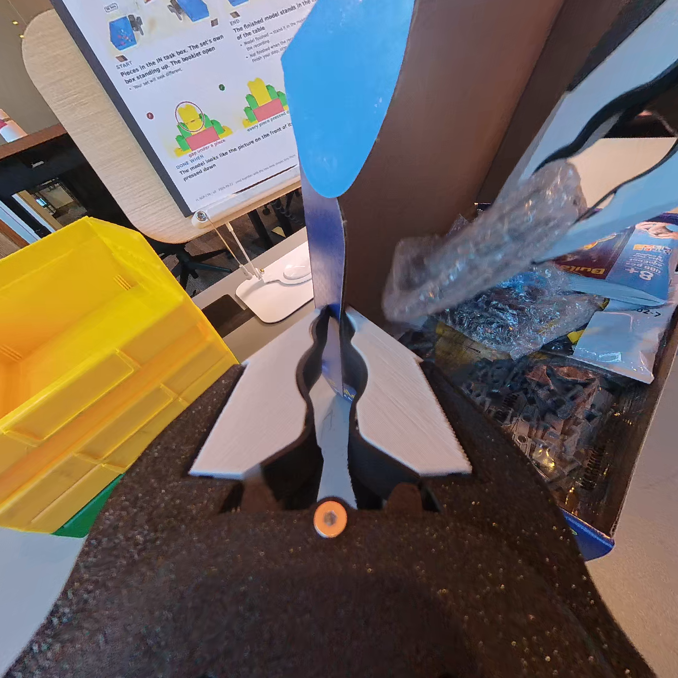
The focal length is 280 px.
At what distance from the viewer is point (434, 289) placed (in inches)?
6.74

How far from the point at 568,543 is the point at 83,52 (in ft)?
1.680

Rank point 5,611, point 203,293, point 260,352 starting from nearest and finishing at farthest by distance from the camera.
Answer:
point 260,352 < point 5,611 < point 203,293

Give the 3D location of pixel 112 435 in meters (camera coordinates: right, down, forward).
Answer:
(-0.192, 0.082, 0.241)

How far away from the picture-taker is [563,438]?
0.193 m

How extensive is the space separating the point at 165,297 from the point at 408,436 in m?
0.309

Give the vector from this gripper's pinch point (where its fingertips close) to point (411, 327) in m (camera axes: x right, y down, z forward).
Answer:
(0.076, 0.002, 0.142)

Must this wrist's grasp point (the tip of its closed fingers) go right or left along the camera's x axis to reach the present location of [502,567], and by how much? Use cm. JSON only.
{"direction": "right", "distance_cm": 2.7}

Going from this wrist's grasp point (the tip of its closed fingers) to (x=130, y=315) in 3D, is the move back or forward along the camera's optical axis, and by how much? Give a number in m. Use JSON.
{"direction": "forward", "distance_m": 0.236}

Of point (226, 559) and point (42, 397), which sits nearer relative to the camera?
point (226, 559)

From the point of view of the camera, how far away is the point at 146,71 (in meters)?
0.308

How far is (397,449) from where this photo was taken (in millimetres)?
69

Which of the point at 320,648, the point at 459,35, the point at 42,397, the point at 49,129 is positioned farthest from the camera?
the point at 49,129

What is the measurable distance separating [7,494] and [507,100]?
19.23 inches

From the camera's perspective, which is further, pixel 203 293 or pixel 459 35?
pixel 203 293

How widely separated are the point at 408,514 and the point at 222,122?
0.430m

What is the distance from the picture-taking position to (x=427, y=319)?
290 millimetres

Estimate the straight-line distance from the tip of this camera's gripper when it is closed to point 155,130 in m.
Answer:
0.347

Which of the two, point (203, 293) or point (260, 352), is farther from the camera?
point (203, 293)

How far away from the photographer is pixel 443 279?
0.165 meters

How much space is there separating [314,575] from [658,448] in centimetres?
28.9

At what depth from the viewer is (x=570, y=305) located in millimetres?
235

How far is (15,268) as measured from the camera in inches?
13.80

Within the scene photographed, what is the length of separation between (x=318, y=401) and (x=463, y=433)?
0.255 meters

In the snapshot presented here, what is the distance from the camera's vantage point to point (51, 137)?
1.077 metres

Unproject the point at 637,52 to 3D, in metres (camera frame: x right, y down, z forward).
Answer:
(0.138, -0.133, 0.132)

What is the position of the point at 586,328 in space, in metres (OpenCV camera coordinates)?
(0.202, -0.009, 0.232)
